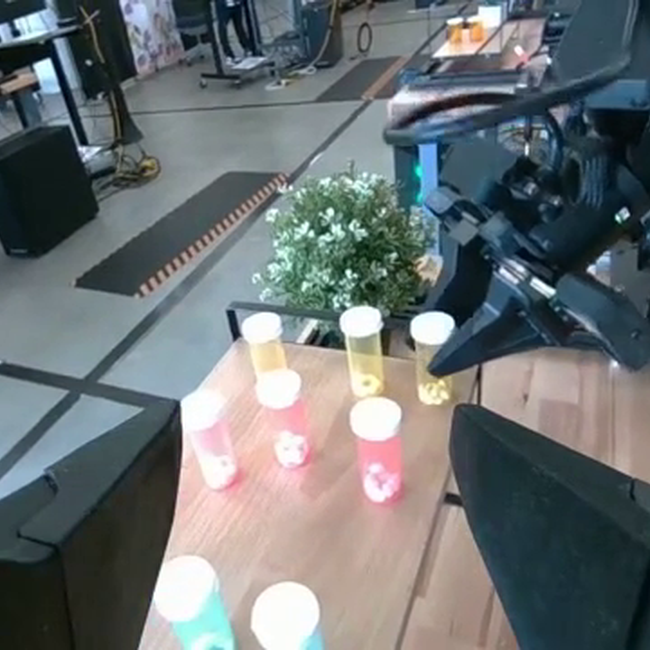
Is the fingertip distance to the yellow bottle at (362,322) shorter than 490mm? Write 1 for yes and 0 for no. Answer: 1
Sideways distance, fingertips to the white cap at (284,612)? Tell me briefly. Answer: About 7mm to the left.
What vertical jog, in the tool frame, puts the fingertips in line with the white cap at (284,612)? Answer in a sentence. Answer: I'd say 128mm down.
The distance from the gripper fingertips to the pink bottle at (280,385) is what? Tell me briefly. Answer: 241mm, roughly.
How far in the gripper's pointing direction does the white cap at (284,612) lie beyond the fingertips? Tell me briefly. Answer: 82mm from the fingertips.
